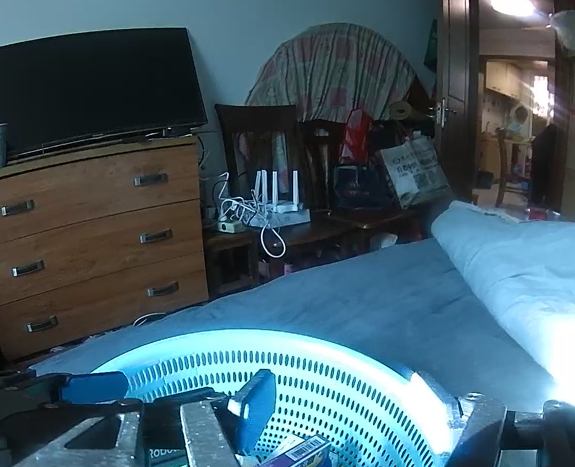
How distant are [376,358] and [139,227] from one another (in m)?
0.949

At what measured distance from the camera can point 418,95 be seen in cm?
234.9

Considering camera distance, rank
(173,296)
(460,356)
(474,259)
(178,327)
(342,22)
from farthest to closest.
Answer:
(342,22) → (173,296) → (474,259) → (178,327) → (460,356)

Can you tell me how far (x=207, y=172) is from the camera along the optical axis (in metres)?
1.727

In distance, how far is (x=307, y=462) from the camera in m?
0.319

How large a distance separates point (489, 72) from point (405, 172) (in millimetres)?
1555

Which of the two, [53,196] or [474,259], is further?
[53,196]

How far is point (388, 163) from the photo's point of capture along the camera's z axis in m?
2.021

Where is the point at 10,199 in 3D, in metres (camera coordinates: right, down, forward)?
(-0.862, -0.134, 0.991)

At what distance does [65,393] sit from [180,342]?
23.6cm

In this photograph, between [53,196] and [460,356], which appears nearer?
[460,356]

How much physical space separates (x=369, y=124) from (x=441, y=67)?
1.882 feet

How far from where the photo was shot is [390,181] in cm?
200.7

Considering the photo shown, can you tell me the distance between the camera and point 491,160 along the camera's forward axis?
275.8 cm

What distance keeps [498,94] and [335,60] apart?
154.3cm

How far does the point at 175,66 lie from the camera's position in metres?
1.500

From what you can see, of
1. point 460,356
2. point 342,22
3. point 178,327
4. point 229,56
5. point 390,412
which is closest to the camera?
point 390,412

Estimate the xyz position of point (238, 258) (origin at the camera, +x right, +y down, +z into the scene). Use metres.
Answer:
(-0.211, 0.107, 1.701)

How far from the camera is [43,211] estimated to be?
3.491ft

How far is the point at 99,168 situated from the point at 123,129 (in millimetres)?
264

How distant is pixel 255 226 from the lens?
4.968 feet

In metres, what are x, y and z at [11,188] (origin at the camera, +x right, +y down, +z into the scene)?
(-0.857, -0.165, 0.986)
